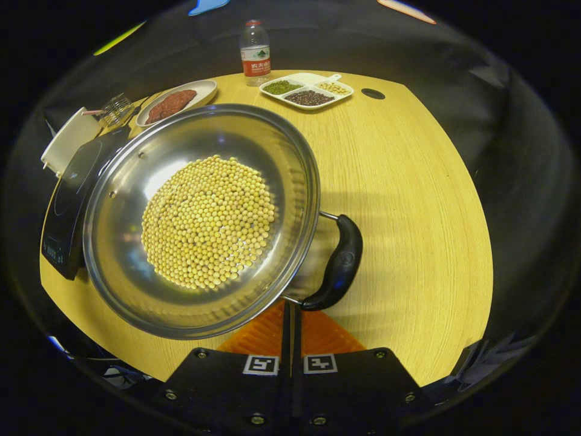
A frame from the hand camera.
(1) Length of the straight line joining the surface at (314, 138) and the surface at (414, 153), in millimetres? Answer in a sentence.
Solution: In the real scene, the surface at (314, 138) and the surface at (414, 153) are separated by 164 millimetres, point to point.
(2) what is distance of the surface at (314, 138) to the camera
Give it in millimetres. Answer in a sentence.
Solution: The z-distance from the camera to the surface at (314, 138) is 265 millimetres.
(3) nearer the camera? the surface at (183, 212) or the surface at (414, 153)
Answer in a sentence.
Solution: Of the two, the surface at (183, 212) and the surface at (414, 153), the one nearest the camera is the surface at (183, 212).
